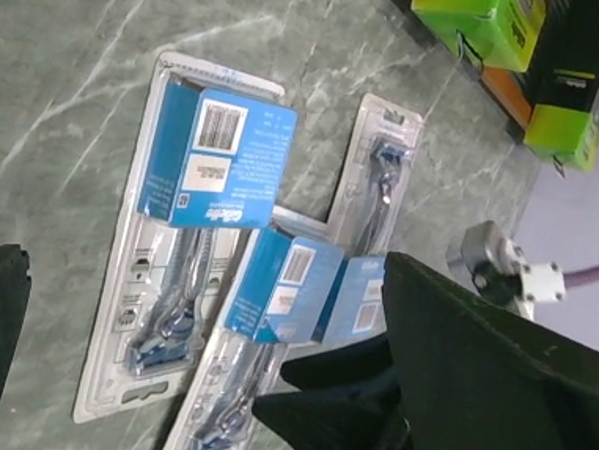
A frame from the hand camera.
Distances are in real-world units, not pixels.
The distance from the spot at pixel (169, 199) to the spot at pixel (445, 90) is 34.0 cm.
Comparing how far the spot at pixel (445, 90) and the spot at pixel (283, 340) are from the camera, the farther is the spot at pixel (445, 90).
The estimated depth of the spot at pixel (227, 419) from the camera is 42.9 cm.
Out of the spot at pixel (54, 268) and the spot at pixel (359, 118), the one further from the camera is the spot at pixel (359, 118).
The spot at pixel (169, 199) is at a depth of 29.1 cm.
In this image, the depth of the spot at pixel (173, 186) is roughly 29.0 cm.
